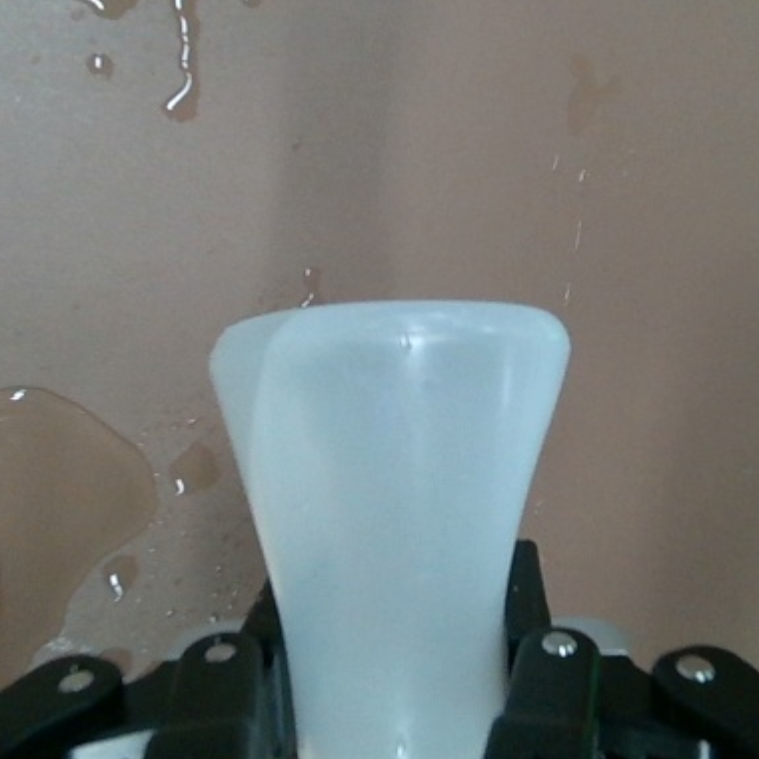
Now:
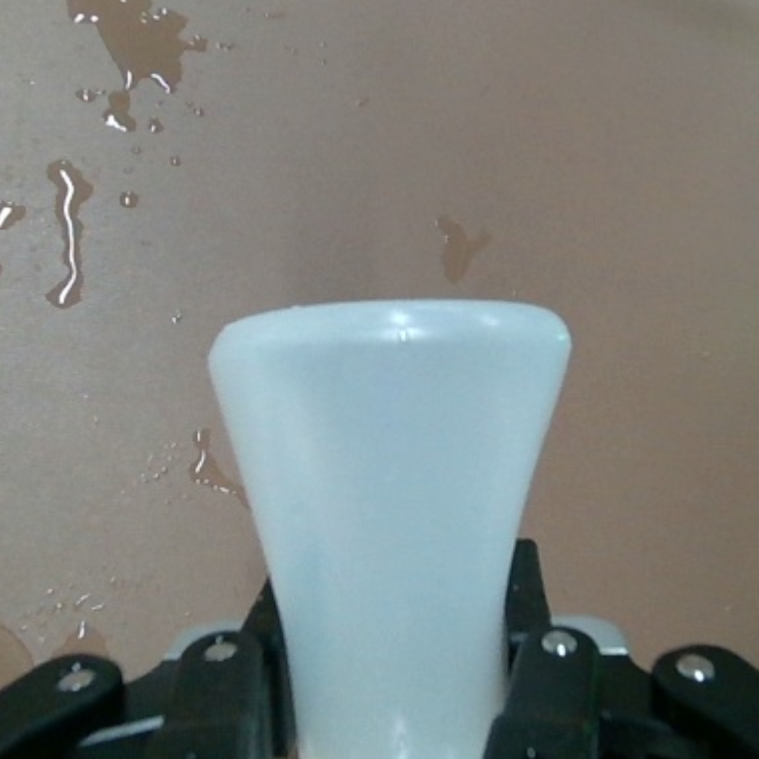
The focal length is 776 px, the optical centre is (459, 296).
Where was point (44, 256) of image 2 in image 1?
[159, 57]
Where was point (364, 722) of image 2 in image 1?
moved
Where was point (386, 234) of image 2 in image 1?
[516, 70]
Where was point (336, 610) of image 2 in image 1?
moved
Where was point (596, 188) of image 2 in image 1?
[736, 39]
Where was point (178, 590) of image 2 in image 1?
hidden
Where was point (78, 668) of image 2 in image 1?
on the gripper
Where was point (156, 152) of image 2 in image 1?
out of view
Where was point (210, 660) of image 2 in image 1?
on the gripper
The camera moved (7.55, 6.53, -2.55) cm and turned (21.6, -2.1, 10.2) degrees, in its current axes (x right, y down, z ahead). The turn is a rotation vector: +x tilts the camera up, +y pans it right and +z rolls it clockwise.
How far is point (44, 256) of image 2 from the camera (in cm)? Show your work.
Match in image 1: (159, 57)
Lens distortion: small
Corrected for the turn = (159, 57) rotated by (-21.6, 2.1, -10.2) degrees = (189, 408)
Disparity in y = 408 − 256 = 152 px
Pixels from centre = 408 − 296 = 112 px
Depth = (focal length × move down − pixels from centre × move ahead) / disparity = (776 × 6.53 − 112 × (-2.55)) / 152 = (5067.28 − (-285.6)) / 152 = 5352.88 / 152 = 35.2 cm
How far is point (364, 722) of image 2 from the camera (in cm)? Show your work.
Match in image 1: it moved, so can't triangulate
Depth ≈ 12.0 cm
